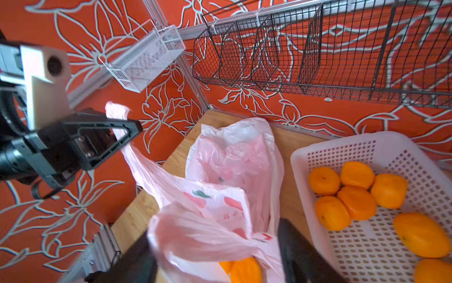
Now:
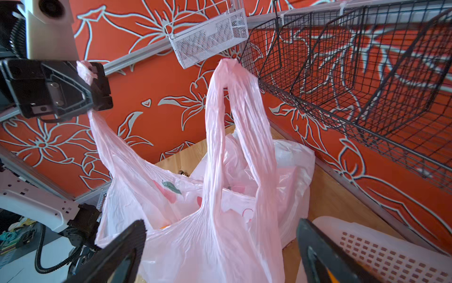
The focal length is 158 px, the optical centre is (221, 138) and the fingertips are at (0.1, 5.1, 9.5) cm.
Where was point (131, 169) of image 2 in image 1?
[165, 188]
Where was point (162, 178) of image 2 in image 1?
[192, 188]
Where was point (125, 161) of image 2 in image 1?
[157, 183]
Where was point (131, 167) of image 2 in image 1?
[163, 187]
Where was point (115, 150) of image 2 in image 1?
[149, 174]
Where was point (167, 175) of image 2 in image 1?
[195, 184]
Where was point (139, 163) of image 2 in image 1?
[169, 180]
